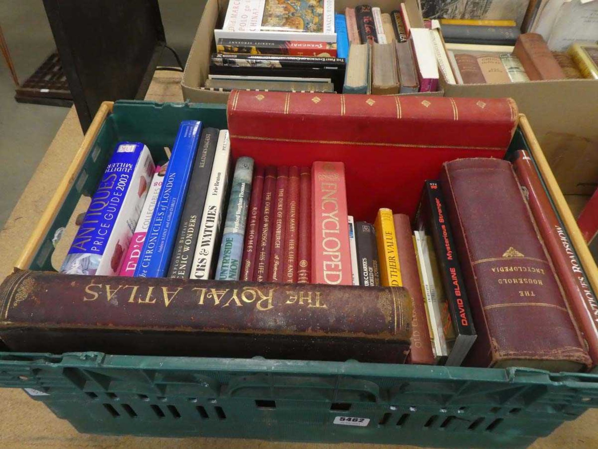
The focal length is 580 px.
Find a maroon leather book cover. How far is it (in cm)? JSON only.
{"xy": [506, 273], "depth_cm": 61.1}
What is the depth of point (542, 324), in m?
0.571
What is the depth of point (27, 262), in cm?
61.8
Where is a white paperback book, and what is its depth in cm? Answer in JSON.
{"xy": [212, 212], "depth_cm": 68.7}
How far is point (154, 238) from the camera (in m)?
0.663
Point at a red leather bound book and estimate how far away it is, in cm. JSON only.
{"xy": [371, 138], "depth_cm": 73.7}
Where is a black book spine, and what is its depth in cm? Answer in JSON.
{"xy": [447, 258], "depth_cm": 66.7}
